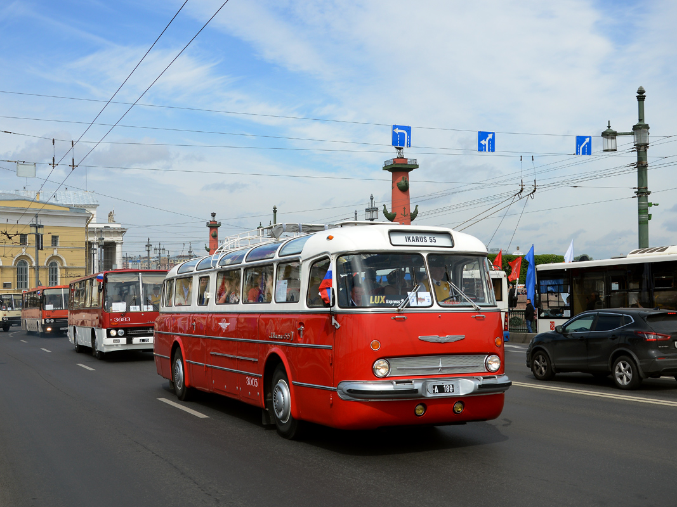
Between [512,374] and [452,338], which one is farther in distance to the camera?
[512,374]

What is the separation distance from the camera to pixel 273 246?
9672 mm

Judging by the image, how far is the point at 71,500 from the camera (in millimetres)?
6223

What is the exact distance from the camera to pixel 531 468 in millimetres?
6857

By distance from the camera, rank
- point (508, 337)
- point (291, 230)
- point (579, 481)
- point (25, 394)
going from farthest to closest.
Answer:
point (508, 337), point (25, 394), point (291, 230), point (579, 481)

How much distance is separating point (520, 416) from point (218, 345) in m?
4.59

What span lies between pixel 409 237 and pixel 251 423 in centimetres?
386

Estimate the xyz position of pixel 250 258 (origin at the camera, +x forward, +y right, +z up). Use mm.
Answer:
(10225, -1254, -69)

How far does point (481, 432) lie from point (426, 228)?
107 inches

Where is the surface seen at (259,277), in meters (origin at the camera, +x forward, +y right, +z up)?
(9.77, -1.09, -0.34)

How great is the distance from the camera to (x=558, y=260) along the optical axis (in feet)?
183

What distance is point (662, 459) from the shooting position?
7.14 metres

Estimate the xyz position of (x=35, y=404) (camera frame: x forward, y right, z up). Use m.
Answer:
(12.39, -5.24, -2.60)

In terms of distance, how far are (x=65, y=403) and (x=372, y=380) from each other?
730cm

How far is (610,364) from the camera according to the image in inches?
538

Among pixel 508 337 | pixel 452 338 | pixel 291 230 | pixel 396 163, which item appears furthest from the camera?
pixel 396 163

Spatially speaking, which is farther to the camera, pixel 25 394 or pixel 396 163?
pixel 396 163

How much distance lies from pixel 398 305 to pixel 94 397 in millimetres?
7928

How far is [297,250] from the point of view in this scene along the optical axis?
8.74 m

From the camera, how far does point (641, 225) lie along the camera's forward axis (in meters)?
20.7

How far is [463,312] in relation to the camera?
7806mm

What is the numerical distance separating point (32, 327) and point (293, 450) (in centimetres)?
4147

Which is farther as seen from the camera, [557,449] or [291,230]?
[291,230]
